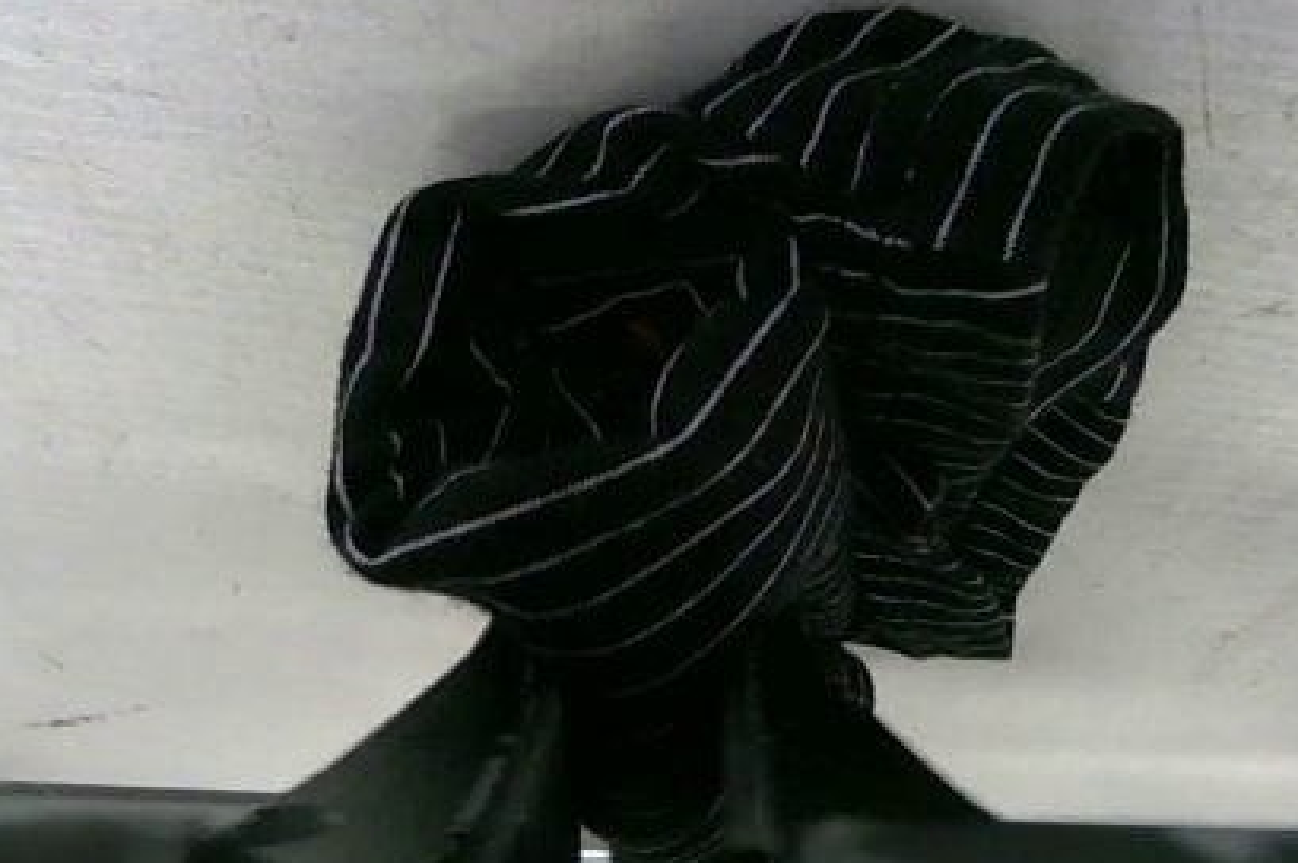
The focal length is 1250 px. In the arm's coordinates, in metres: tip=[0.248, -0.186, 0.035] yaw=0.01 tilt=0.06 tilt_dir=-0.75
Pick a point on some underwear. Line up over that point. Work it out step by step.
Underwear: at (756, 356)
Spot straight below the gripper: (675, 576)
Error right in the image ≈ 0.008 m
Error up in the image ≈ 0.049 m
Image right, in the arm's axes = (cos(yaw), sin(yaw)) = (cos(0.01), sin(0.01)) = (1.000, 0.010)
Image up, in the arm's axes = (-sin(yaw), cos(yaw)) = (-0.010, 1.000)
Move = error right * image right + error up * image up = 0.008 * (1.000, 0.010) + 0.049 * (-0.010, 1.000) = (0.008, 0.049) m
New position = tip + move = (0.248, -0.186) + (0.008, 0.049) = (0.256, -0.137) m
Length of the move = sqrt(0.008^2 + 0.049^2) = 0.050 m
Lined up to begin with (within 0.02 m)? 0.050 >= 0.02, so no
